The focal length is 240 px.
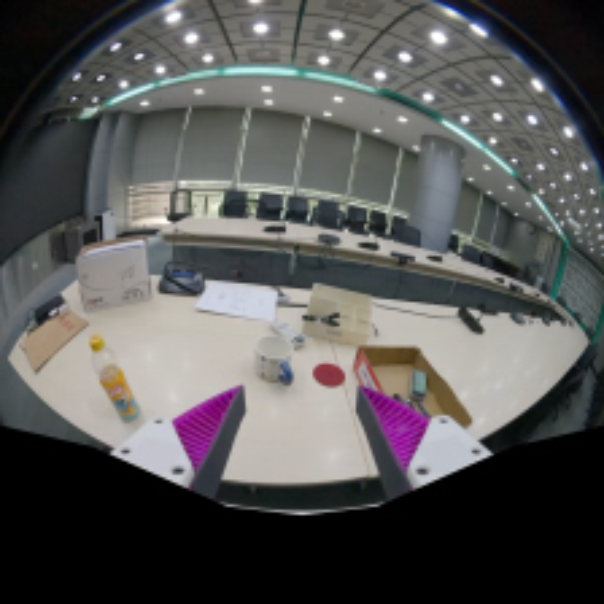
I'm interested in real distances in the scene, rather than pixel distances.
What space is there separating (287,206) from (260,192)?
2.304 feet

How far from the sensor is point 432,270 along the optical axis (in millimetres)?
2176

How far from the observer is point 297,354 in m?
0.685

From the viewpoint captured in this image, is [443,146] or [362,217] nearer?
[443,146]

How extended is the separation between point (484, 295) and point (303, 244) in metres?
2.966

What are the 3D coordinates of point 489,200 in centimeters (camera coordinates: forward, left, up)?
(599.6, -699.3, 375.2)

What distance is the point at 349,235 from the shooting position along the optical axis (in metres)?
2.618

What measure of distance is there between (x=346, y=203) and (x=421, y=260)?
3.895 metres

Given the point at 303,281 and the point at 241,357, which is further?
the point at 303,281

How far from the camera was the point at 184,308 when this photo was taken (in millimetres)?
793

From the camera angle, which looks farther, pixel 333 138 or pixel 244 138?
pixel 333 138

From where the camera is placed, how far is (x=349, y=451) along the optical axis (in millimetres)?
412

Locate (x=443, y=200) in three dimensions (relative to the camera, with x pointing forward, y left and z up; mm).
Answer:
(3574, -2672, 1900)

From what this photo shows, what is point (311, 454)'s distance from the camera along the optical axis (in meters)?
0.400

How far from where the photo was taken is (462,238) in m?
6.577

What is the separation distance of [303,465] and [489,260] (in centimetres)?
474.2

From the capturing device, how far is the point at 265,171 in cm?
470.2
